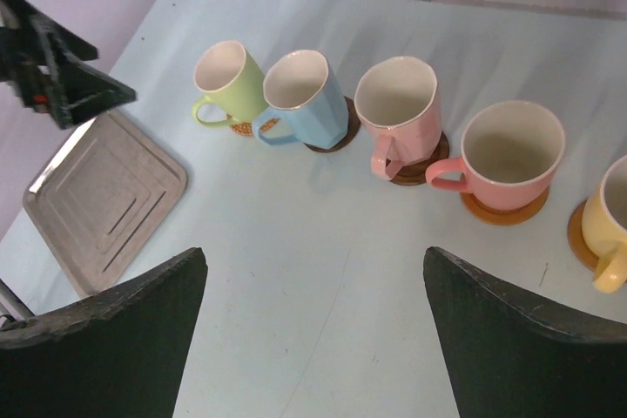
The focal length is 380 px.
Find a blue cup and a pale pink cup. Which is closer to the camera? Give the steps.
Blue cup: at (290, 82), depth ~ 45.4 cm
Pale pink cup: at (395, 97), depth ~ 41.1 cm
Compare the depths: 41.1 < 45.4
Closer to the camera: pale pink cup
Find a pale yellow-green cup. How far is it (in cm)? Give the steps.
Location: (229, 76)
Endpoints: (220, 42), (232, 123)
Span in the image = sqrt((232 - 220)**2 + (123 - 42)**2) = 82 px
Actual span ~ 11.2 cm
Depth = focal length * actual span / span in the image = 380 * 11.2 / 82 = 51.9 cm
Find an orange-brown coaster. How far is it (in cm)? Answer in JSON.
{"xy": [585, 254], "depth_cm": 36.2}
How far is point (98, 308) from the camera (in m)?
0.09
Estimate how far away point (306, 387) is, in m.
0.42
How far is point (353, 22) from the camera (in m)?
0.58
